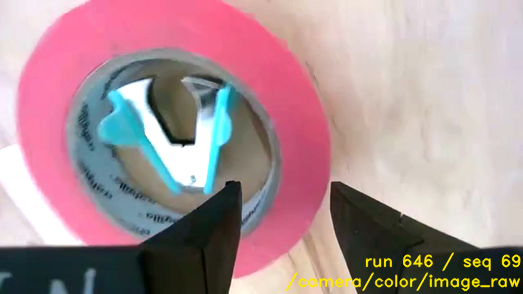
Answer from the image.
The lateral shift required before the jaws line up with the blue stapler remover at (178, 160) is 46 mm left.
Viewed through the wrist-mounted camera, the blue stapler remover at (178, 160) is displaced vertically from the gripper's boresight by 13 mm up.
